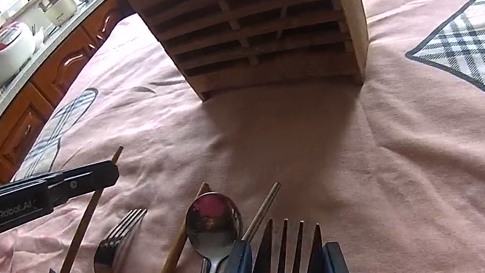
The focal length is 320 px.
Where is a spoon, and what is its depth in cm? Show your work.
Pixel: (214, 222)
Opposite edges: (191, 245), (238, 211)
Apparent span = √((238 - 191)² + (245 - 211)²) = 58 px
Real span ≈ 3.1 cm
Depth = focal length · real span / apparent span = 320 · 3.1 / 58 = 17.1 cm
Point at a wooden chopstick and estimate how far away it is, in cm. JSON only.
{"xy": [170, 269], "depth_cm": 16.4}
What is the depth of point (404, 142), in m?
0.165
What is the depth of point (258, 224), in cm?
16.6
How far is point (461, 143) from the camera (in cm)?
14.9
